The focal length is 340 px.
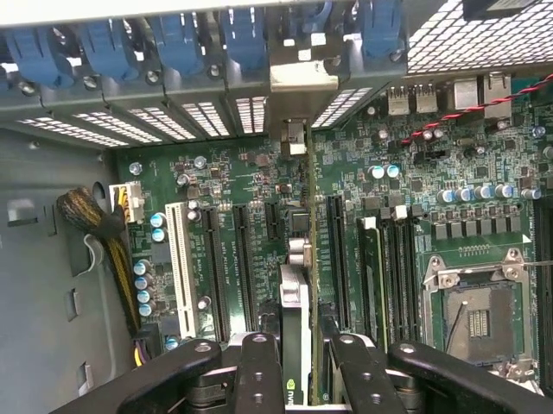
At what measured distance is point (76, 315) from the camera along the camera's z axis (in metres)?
0.168

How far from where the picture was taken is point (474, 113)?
20.2 centimetres

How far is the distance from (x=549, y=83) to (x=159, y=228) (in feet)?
0.880

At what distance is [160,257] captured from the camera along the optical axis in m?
0.219

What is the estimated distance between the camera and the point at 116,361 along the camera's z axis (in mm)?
202

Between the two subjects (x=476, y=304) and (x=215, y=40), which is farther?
(x=476, y=304)

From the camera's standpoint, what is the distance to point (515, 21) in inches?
5.16

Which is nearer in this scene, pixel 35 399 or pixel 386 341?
pixel 35 399

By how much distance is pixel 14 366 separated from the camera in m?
0.125

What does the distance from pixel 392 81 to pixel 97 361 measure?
7.82 inches

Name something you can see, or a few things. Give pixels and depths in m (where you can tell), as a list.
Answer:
- green motherboard [389,172]: 0.219 m
- gpu [295,302]
- CPU socket [475,318]: 0.235 m

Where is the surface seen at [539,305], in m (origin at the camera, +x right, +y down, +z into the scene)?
(0.186, 0.067, 0.237)

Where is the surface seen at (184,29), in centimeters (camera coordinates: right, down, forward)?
(-2.6, -5.2, 9.6)

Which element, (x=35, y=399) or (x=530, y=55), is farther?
(x=530, y=55)

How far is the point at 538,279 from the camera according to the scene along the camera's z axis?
0.236 m

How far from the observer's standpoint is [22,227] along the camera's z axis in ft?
0.445

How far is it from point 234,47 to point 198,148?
127mm

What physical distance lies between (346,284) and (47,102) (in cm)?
18.9
